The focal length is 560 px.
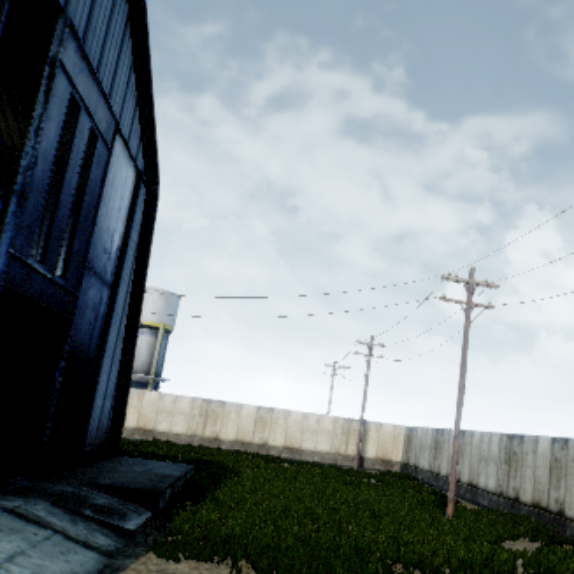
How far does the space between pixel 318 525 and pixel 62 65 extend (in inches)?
522

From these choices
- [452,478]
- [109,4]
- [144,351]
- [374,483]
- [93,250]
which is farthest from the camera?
[144,351]

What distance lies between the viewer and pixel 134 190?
70.3 feet

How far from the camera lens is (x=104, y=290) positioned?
19.8 m

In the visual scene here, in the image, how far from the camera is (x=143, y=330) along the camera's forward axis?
1993 inches

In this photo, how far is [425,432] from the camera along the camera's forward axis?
125ft

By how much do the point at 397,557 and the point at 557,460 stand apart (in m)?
10.9

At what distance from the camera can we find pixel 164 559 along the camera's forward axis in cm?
1150

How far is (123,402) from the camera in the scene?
23.9 m

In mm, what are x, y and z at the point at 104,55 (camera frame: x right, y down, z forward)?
(-4895, -6333, 16684)

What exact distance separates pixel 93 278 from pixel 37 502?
7.72 m

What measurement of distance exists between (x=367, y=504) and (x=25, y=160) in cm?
1634

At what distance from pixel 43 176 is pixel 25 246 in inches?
65.2

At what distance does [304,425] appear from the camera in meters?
43.3

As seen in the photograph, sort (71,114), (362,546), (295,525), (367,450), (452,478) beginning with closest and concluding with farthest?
(362,546) → (295,525) → (452,478) → (71,114) → (367,450)

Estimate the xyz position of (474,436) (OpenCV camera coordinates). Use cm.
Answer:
(1032, 818, 2914)

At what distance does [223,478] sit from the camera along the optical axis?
73.6 feet

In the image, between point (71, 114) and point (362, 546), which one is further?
point (71, 114)

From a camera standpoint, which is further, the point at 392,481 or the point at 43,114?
the point at 392,481

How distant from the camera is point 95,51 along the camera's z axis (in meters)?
16.0

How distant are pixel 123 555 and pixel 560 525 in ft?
52.4

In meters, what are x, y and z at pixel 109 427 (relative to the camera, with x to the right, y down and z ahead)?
(-6.93, 5.71, 23.20)
